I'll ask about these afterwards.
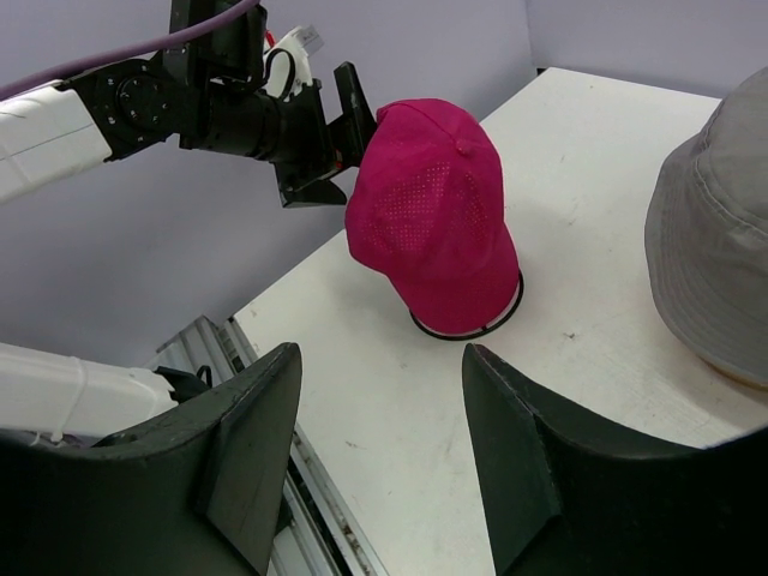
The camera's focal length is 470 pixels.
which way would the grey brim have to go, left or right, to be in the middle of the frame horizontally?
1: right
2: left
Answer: 2
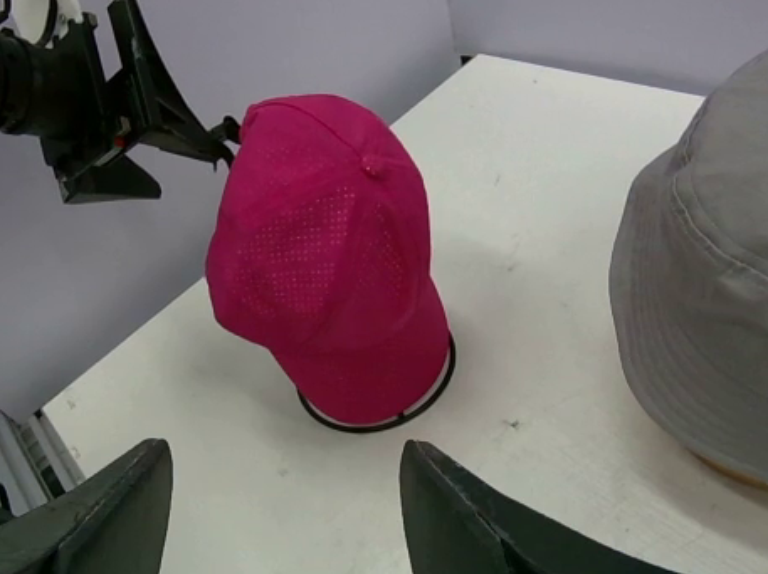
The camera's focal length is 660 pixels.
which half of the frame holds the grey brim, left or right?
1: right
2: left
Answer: 1
